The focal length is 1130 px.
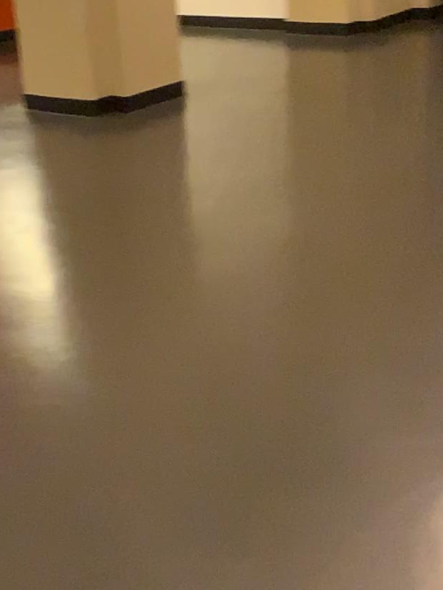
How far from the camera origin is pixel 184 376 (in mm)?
3183

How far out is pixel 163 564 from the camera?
7.74ft

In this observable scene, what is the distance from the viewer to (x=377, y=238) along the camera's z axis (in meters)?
4.15

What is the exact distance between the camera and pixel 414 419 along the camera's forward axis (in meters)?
2.87

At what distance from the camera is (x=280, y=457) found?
2.74 meters

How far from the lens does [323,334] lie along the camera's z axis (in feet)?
11.2

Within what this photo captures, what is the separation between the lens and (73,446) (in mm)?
2841
